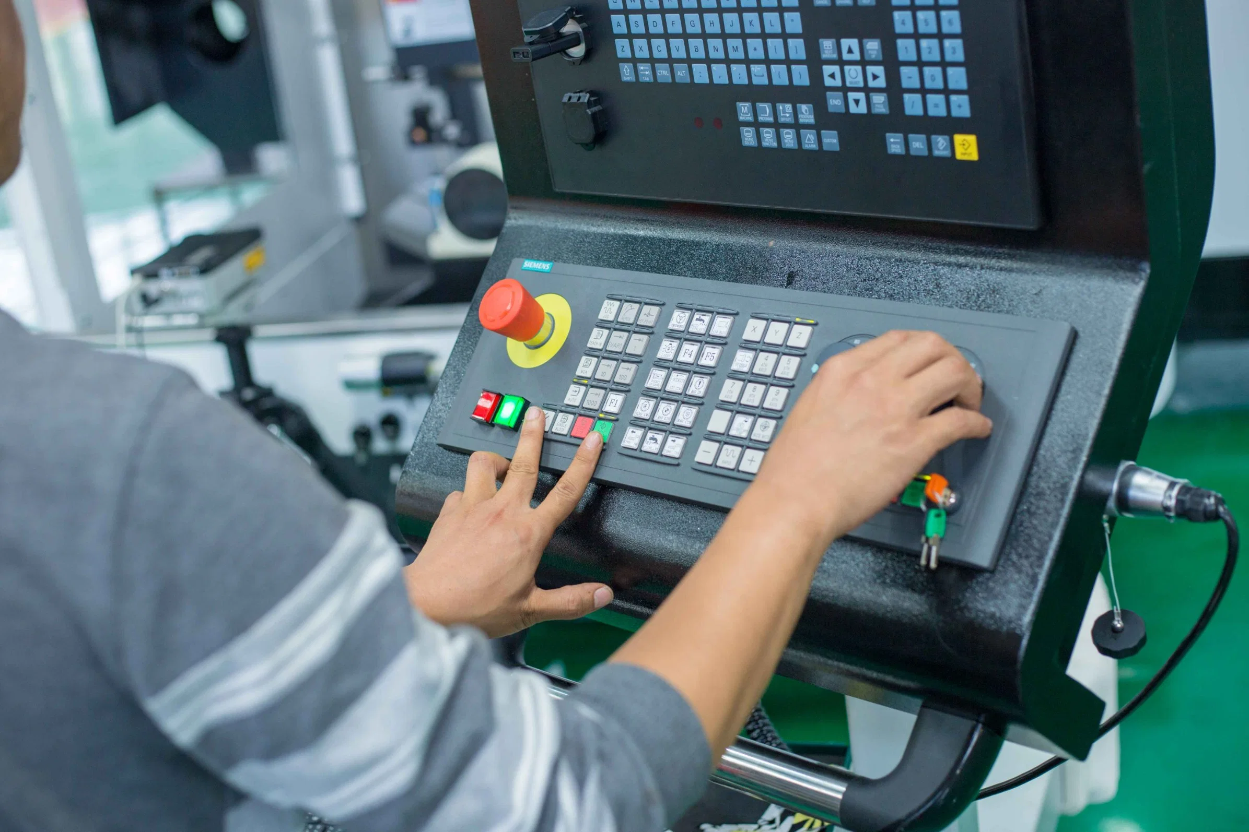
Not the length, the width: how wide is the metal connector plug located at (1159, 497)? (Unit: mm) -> 31 mm
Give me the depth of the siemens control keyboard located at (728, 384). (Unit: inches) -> 50.7 in
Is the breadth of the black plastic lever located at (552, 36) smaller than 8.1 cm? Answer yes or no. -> yes
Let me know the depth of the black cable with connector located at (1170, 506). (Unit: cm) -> 119.7 cm
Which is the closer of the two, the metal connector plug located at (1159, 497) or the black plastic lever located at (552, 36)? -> the metal connector plug
